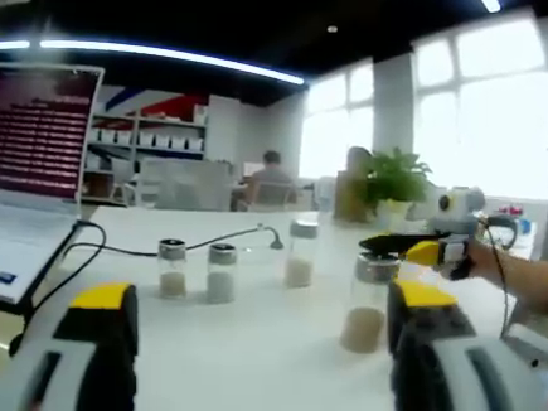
pixel 300,153 camera range: 15.5 feet
pixel 369,102 distance to camera: 10.7 feet
pixel 153,135 distance from viewpoint: 15.1 feet
spatial distance pixel 321,188 to pixel 153,135: 14.0 feet
Euclidean distance pixel 369,102 to pixel 289,274: 11.2 feet
dist pixel 209,281 to pixel 300,153: 14.8 feet
nearer to lens (pixel 321,188 / pixel 289,274): Pixel 289,274
